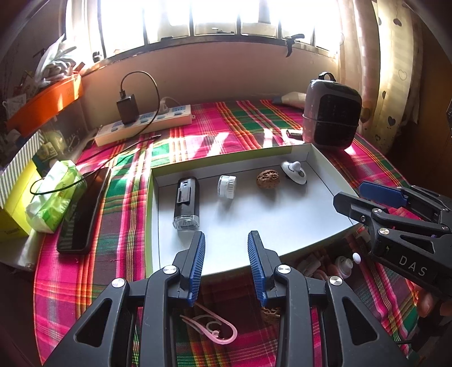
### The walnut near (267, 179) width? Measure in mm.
Close to 29 millimetres.

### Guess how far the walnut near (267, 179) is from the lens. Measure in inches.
It's about 8.2 inches away.

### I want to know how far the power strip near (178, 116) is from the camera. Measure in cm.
Close to 35.1 centimetres.

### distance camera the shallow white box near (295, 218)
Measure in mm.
It's roughly 194 millimetres from the lens.

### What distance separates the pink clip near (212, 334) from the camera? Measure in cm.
About 10.3 centimetres.

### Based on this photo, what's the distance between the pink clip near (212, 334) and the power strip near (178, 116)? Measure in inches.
Just about 15.2 inches.

